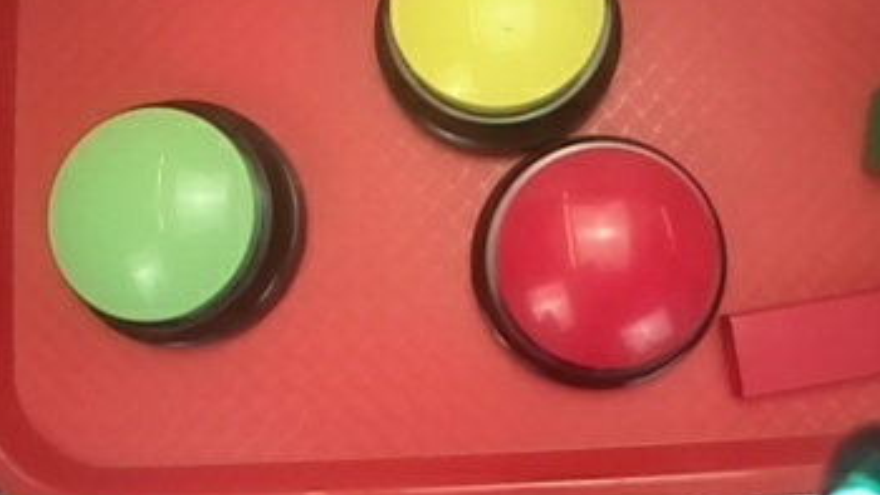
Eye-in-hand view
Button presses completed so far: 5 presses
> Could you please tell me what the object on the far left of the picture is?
A green push button.
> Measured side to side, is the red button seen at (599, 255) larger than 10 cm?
No
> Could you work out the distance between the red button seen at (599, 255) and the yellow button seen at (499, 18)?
Approximately 8.1 cm
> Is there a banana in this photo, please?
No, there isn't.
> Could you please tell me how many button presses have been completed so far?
5 presses.
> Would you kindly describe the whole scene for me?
Three round, domed buttons with black bases sit on a red tray: one green, one yellow and one red. A red rectangular block lies near the right edge, and parts of other dark or green objects are just visible at the right side of the picture.
